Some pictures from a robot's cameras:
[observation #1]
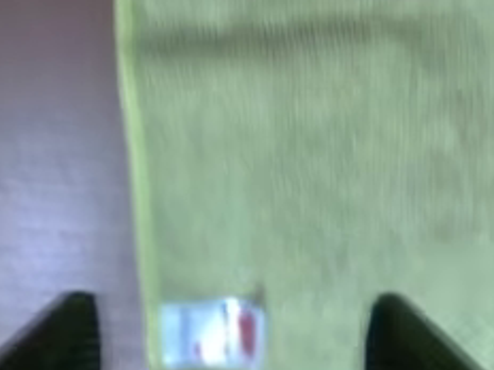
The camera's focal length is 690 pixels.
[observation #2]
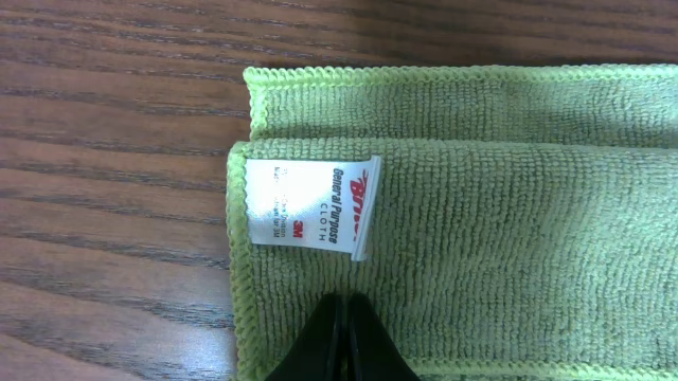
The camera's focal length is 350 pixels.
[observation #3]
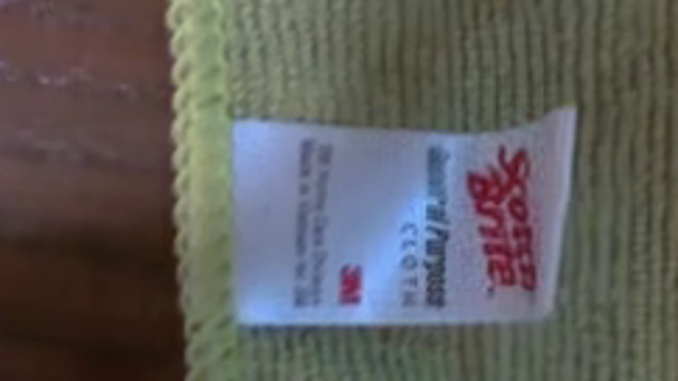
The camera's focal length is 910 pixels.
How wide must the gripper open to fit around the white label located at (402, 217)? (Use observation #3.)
2.0 cm
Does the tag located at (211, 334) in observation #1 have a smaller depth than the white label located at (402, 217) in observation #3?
No
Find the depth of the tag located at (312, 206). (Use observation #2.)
8.5 cm
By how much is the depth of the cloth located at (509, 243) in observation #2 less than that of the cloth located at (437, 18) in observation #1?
12.5 cm
